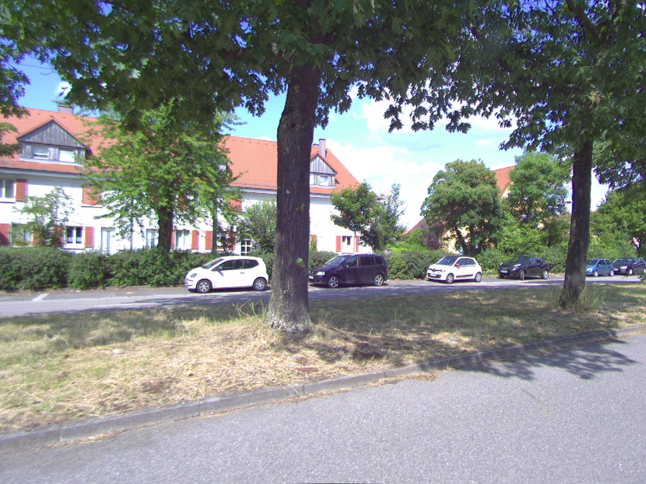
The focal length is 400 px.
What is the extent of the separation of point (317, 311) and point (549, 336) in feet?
15.0

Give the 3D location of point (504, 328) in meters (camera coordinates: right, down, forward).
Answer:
(3.16, 1.43, 6.77)

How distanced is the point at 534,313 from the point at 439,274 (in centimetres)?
1541

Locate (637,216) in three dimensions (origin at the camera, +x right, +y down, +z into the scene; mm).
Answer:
(31251, -2395, 38303)

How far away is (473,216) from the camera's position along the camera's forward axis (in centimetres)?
2834

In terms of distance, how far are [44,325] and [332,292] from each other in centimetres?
1069

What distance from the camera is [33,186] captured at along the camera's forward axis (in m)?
26.3

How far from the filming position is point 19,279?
52.9 feet

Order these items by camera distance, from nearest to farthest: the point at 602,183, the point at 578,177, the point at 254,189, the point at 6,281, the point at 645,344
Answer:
the point at 645,344 < the point at 578,177 < the point at 6,281 < the point at 602,183 < the point at 254,189

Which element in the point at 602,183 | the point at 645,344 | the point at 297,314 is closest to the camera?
the point at 297,314

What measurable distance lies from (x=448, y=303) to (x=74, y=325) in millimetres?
8129

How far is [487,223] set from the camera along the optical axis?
95.3ft

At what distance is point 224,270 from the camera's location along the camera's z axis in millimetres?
17221

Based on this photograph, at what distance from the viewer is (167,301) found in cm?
1340

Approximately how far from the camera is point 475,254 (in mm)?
30753

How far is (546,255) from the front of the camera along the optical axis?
31248mm

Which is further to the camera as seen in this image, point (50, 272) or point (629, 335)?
point (50, 272)

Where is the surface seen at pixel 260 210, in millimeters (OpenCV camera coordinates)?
(-3391, -1623, 21737)

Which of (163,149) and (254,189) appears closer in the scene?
(163,149)

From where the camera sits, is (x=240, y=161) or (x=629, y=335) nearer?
(x=629, y=335)

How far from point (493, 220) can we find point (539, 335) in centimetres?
2494

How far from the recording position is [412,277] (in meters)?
25.0

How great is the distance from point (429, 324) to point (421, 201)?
90.3 ft
